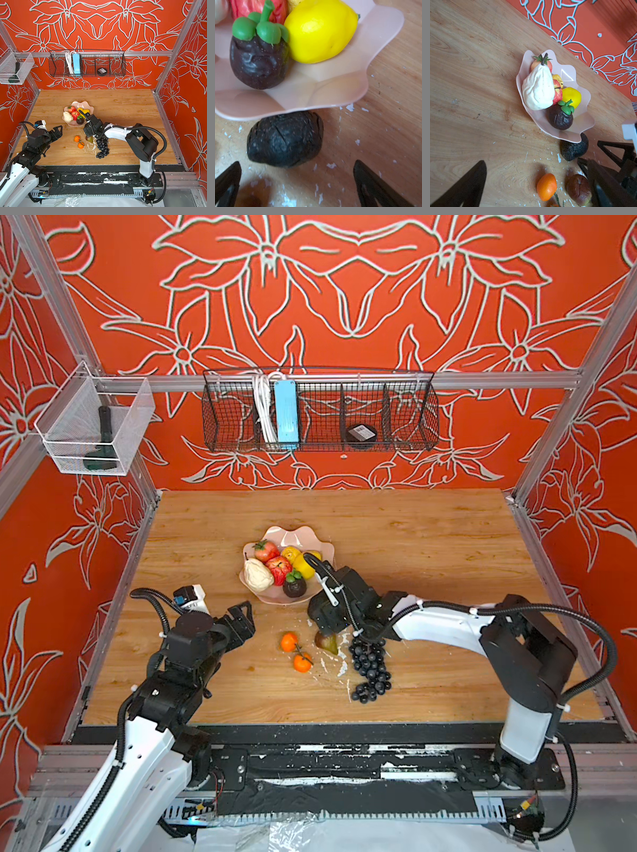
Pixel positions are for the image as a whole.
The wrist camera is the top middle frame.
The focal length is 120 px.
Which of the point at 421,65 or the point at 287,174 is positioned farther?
the point at 421,65

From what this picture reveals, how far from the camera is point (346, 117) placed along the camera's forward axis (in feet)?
0.563

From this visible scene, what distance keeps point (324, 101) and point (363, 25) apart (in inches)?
4.49

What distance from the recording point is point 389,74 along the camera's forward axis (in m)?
0.202

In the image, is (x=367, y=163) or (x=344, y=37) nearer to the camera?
(x=344, y=37)

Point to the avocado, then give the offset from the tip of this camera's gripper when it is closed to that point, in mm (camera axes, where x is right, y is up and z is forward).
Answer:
[284, 139], offset (-12, 20, 0)

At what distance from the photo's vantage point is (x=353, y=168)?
0.156 metres

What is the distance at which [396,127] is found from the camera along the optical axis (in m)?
0.184

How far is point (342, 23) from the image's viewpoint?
0.120m

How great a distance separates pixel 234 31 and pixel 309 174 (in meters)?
0.159

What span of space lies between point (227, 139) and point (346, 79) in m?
0.158

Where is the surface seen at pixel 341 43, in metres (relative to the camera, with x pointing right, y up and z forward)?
(0.024, 0.061, 0.133)

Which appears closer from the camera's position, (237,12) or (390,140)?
(237,12)

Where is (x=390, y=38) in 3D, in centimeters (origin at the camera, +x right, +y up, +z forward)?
(7.1, 6.2, 13.1)

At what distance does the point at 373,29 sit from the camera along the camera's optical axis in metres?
0.146

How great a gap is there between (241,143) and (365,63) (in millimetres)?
170

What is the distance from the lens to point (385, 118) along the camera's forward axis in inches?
7.22

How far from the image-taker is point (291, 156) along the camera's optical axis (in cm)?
9.6
